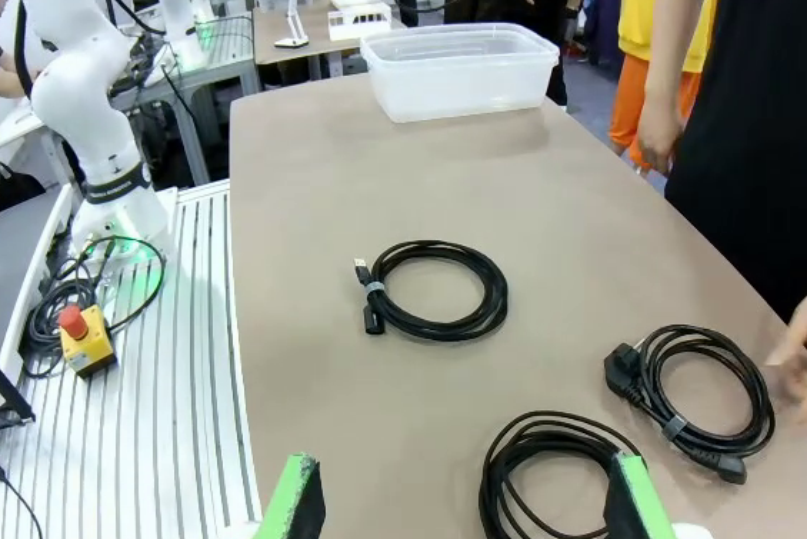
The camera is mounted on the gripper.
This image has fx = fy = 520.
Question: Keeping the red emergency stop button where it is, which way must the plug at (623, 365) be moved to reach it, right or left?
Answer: left

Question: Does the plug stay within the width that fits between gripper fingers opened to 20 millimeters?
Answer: no

